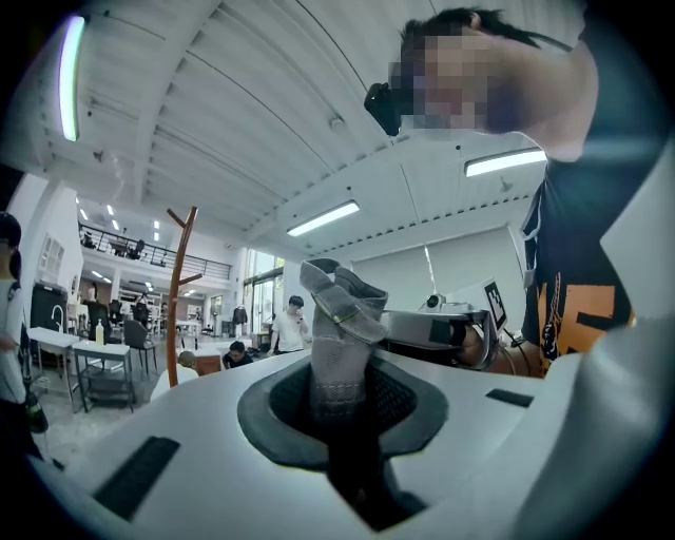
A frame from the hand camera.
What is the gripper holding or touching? A grey piece of fabric
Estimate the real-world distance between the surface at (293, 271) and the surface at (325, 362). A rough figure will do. About 4.6 metres
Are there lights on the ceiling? Yes, there are several long lights on the ceiling.
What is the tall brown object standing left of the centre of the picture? It looks like a wooden coat stand with short slanted pegs.
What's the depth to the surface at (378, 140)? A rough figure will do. About 1.4 metres
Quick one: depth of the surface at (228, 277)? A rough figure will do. About 5.2 metres
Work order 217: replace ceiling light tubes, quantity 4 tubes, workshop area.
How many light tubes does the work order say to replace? The work order says to replace 4 tubes.
